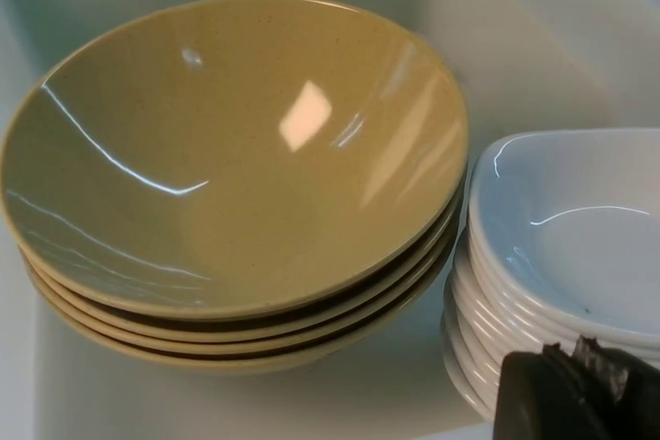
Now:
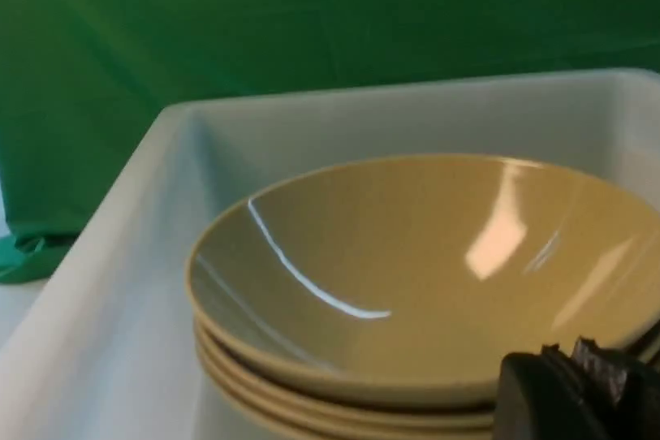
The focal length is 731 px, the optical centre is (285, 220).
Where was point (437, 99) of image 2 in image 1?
out of view
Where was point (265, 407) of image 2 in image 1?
[99, 325]
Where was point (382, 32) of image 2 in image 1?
out of view
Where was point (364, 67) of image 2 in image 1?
out of view
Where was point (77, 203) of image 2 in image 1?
out of view
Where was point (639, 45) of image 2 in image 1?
out of view
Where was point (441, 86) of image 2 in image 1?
out of view
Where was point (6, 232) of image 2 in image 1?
out of view
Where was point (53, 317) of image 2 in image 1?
out of view
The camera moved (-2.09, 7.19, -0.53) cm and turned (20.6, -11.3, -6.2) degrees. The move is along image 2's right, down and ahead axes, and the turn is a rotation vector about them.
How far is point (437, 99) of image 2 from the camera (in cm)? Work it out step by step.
Same point in image 1: out of view, so can't triangulate
Depth by eye ≈ 61.9 cm
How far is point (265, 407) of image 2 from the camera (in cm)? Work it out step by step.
Same point in image 1: (99, 325)
Lens distortion: small
Corrected for the turn = (99, 325) rotated by (-20.6, 11.3, 6.2) degrees = (209, 597)
Parallax in y = 597 − 407 = 190 px
Pixels from centre = 597 − 220 = 377 px
Depth = (focal length × move down − pixels from centre × move ahead) ÷ parallax = (731 × 7.19 − 377 × (-0.53)) ÷ 190 = (5255.89 − (-199.81)) ÷ 190 = 5455.7 ÷ 190 = 28.7 cm
